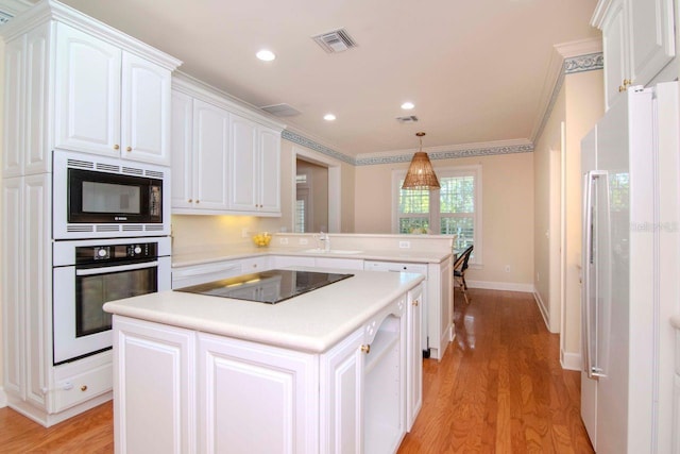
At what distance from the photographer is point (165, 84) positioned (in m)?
2.50

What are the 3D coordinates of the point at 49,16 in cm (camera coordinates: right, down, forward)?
(-160, -116, 187)

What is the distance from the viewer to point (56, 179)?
1.90 meters

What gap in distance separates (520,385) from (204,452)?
2.21 metres

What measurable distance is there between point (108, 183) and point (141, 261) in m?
0.55

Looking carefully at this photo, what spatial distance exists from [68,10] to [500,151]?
18.9 ft

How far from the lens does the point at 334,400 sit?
40.1 inches

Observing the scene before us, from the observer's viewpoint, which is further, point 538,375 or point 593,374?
point 538,375

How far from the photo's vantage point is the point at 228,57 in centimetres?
285

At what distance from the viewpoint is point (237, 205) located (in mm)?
3557

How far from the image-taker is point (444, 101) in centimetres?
384

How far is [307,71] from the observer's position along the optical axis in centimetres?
310

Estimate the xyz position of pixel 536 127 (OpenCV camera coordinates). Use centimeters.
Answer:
(275, -140, 475)

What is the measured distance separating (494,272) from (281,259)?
3.98 meters

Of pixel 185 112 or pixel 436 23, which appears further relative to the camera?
pixel 185 112

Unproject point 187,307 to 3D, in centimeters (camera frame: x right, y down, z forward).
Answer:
(-56, 30, 125)

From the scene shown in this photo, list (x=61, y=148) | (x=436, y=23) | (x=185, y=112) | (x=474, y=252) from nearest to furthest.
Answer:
(x=61, y=148)
(x=436, y=23)
(x=185, y=112)
(x=474, y=252)

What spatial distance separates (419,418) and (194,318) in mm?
1578

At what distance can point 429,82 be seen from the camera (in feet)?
10.9

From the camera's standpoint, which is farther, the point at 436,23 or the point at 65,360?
the point at 436,23

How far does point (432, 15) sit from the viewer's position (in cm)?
224

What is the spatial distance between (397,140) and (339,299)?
4.79 metres

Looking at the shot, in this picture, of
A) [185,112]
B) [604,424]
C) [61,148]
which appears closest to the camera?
[604,424]
